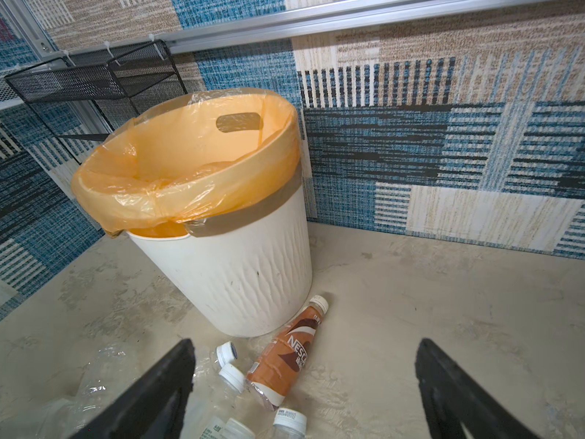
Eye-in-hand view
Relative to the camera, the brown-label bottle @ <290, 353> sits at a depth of 13 inches.
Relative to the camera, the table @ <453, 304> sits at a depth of 15 inches.
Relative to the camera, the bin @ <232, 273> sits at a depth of 12 inches.
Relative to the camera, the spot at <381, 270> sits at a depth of 18 inches.
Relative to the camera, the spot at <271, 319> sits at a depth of 16 inches.
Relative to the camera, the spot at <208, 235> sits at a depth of 10 inches.
